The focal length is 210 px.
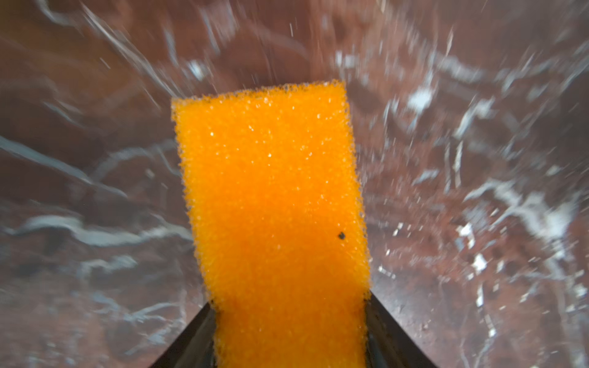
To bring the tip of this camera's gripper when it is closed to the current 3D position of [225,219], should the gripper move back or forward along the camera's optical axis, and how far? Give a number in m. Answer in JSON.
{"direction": "back", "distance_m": 0.018}

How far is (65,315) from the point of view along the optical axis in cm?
13.5

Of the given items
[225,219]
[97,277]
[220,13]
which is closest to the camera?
[225,219]

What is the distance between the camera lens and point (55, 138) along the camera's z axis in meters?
0.144

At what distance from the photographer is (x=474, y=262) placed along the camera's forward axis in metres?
0.155

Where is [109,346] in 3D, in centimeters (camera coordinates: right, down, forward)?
(-12.0, 10.0, 13.5)

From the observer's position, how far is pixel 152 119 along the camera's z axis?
0.489 feet

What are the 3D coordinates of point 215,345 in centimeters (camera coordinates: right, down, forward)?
(-3.1, 5.9, 8.0)

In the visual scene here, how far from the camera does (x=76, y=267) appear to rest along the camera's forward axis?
0.453 feet

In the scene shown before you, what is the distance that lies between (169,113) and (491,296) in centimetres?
26.9

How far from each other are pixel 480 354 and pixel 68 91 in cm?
34.5

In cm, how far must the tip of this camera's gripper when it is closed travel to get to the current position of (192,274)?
8.4

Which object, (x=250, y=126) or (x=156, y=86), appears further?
(x=156, y=86)

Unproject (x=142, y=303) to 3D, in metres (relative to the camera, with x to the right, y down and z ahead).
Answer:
(-0.101, 0.075, 0.139)

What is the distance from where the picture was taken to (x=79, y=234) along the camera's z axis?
0.140 metres

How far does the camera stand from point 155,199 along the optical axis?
14.5 cm

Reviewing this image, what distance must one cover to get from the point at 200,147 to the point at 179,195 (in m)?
0.086

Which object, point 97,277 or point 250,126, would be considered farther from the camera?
point 97,277

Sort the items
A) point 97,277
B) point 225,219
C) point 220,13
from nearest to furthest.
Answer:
1. point 225,219
2. point 97,277
3. point 220,13

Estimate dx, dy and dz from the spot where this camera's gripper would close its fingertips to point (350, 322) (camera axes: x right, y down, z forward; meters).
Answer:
(0.023, -0.001, -0.014)

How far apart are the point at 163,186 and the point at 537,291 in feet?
0.937

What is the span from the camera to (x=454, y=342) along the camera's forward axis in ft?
0.488

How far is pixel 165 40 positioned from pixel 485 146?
0.258 metres

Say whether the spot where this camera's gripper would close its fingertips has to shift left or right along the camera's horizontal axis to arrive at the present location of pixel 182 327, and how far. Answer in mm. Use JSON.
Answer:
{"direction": "left", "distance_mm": 74}

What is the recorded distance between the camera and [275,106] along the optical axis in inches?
3.21

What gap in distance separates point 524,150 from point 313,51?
18.4 centimetres
